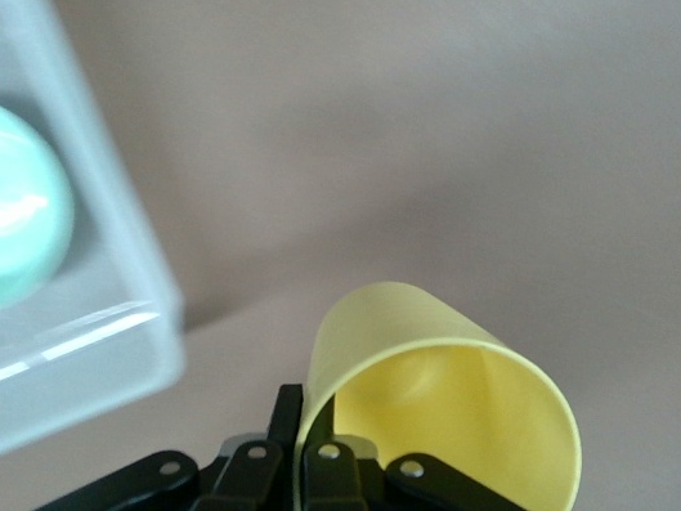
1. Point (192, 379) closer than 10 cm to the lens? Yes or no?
No.
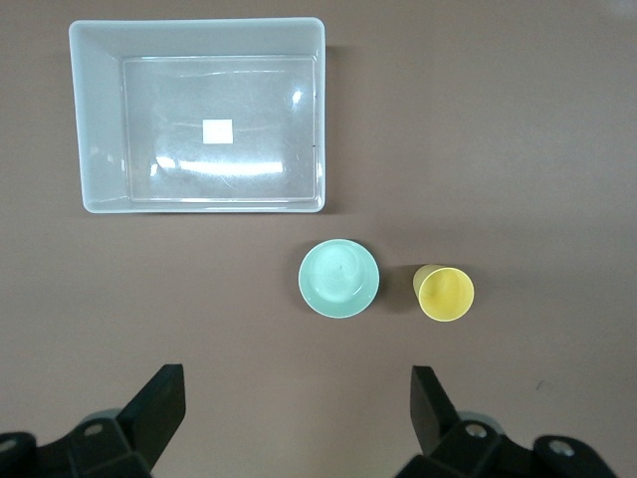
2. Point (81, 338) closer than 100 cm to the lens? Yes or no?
Yes.
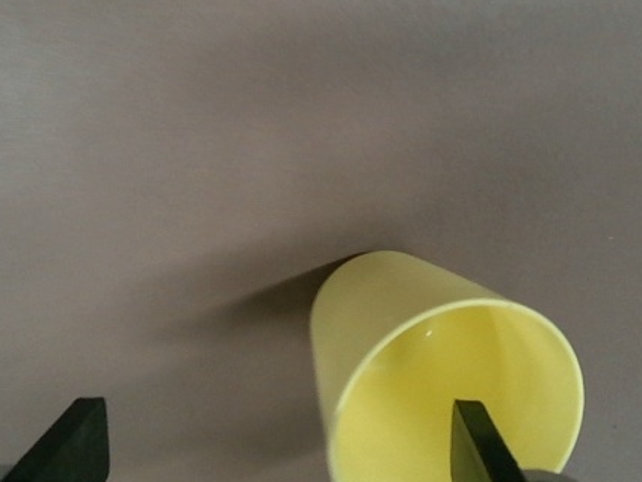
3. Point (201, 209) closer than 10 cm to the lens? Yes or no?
No.
